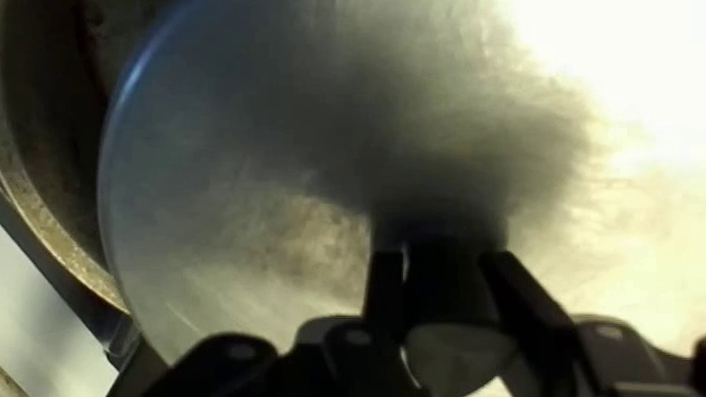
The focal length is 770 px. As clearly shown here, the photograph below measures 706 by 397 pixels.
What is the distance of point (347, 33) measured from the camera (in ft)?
0.471

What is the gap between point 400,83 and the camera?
0.488ft

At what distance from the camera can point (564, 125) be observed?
154mm

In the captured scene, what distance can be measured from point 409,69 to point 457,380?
0.059 metres

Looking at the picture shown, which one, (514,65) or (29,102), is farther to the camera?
(29,102)

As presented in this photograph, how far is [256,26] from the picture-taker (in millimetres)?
143

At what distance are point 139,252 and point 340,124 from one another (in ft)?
0.188

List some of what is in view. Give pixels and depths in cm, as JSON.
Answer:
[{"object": "metal lid", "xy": [281, 131], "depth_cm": 15.4}]

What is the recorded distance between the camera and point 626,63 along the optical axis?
0.148 metres

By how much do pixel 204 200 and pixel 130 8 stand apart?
0.092 m

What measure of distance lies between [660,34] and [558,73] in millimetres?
19

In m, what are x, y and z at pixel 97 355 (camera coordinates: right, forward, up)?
(-0.111, 0.329, -0.068)

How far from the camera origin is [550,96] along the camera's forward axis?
0.151 metres

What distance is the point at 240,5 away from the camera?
14.1 cm

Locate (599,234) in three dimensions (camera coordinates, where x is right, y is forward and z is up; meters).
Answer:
(0.052, 0.168, -0.008)

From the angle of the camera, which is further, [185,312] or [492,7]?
[185,312]

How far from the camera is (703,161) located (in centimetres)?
16.0

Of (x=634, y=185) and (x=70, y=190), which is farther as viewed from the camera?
(x=70, y=190)
